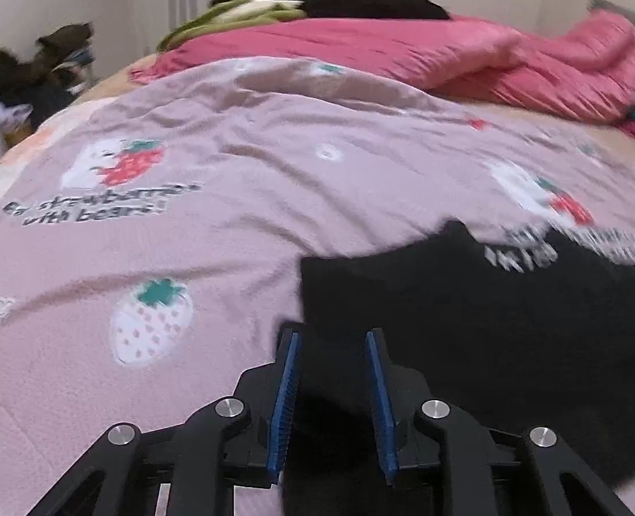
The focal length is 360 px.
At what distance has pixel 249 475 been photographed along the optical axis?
2.49 inches

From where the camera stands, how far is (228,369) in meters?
0.210

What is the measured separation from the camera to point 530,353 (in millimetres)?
215

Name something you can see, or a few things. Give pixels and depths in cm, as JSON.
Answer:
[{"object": "pink strawberry bed sheet", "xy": [157, 234], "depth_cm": 29.7}, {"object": "small black garment", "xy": [533, 327], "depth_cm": 23.5}]

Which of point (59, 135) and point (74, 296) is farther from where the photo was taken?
point (59, 135)

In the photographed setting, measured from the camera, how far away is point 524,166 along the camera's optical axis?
0.468 metres

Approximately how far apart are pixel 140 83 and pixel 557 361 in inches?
38.85

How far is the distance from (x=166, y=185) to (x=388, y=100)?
0.421 m

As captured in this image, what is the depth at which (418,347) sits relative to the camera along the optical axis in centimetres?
21.9

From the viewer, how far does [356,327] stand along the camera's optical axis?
0.745 ft

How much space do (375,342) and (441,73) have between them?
2.450ft

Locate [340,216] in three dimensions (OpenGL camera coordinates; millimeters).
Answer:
(21, 39, -330)

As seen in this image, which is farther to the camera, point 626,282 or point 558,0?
point 558,0

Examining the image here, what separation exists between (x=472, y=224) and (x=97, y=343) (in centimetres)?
35.6

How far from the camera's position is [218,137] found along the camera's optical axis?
1.409 feet

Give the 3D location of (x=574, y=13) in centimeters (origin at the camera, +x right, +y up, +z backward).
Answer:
(178.6, 172.7, -155.6)

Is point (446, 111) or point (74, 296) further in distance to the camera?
point (446, 111)

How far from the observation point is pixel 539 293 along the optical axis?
0.266 metres
